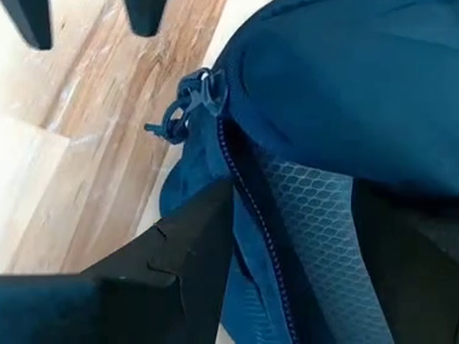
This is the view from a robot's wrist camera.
How much reach is still needed along the approach axis to get level with the zipper seen at (221, 123), in cm? Tell me briefly.
Approx. 1.4 centimetres.
Would the tool's pointing direction hit within 1.1 centimetres of the zipper seen at (221, 123)? Yes or no?
no
